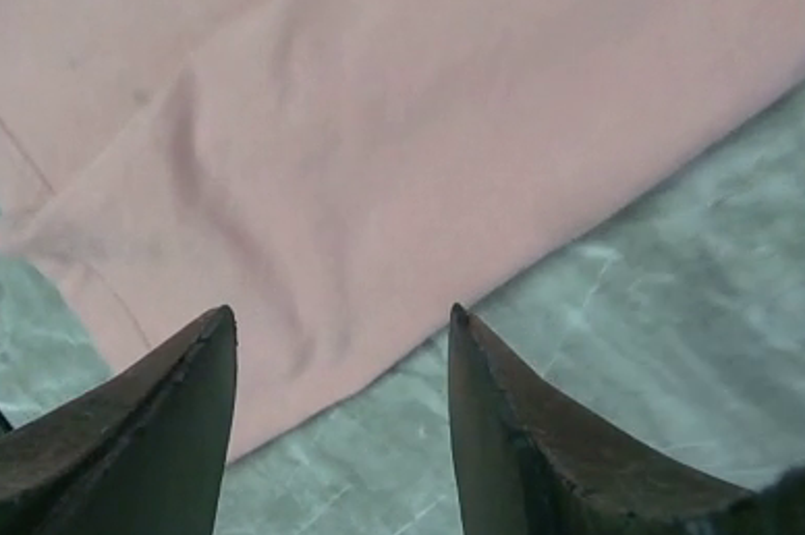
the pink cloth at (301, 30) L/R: left
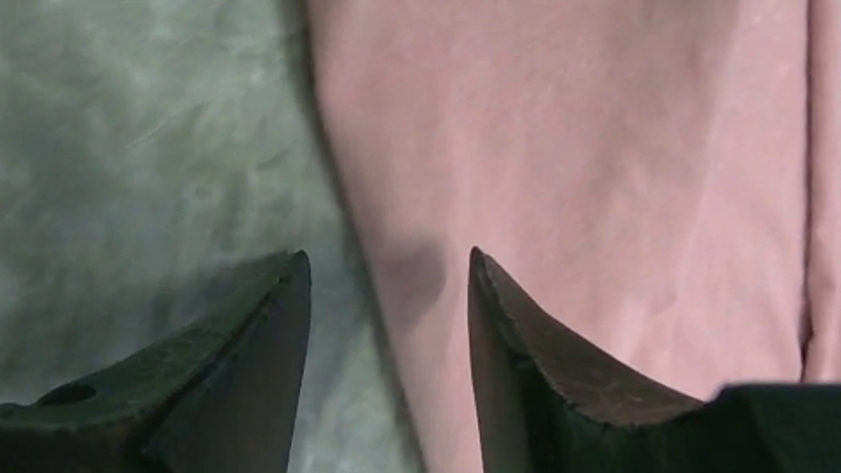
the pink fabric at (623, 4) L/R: right
